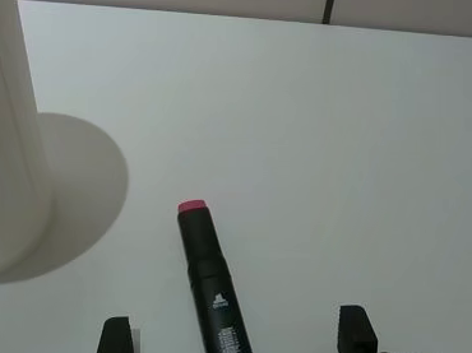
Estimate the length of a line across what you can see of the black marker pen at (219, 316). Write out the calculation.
True span ≈ 1.5 cm
Opposite edges: (199, 322), (239, 311)
Apparent span = sqrt((239 - 199)^2 + (322 - 311)^2) = 41 px
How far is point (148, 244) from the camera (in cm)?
22.0
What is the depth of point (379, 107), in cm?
27.7
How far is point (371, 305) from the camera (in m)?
0.206
